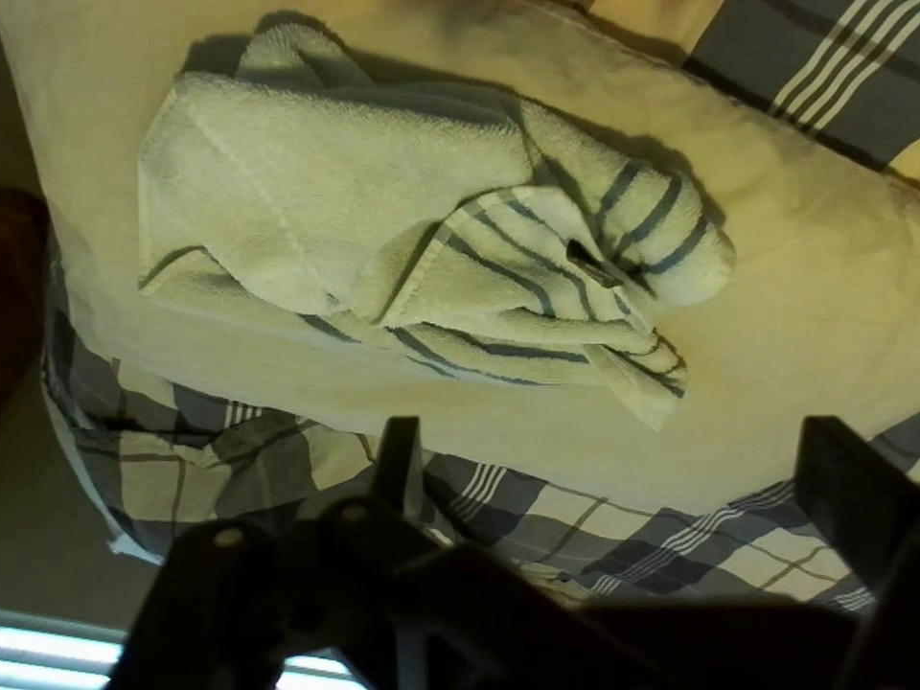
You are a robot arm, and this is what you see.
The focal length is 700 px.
Operator: The towel seen at (402, 218) — how long is it?
Robot: 31.9 cm.
Operator: how far is the towel seen at (402, 218) from the pillow seen at (886, 300) in real life
Robot: 30.0 cm.
Operator: Find the depth of the towel seen at (402, 218).
Robot: 37.0 cm.
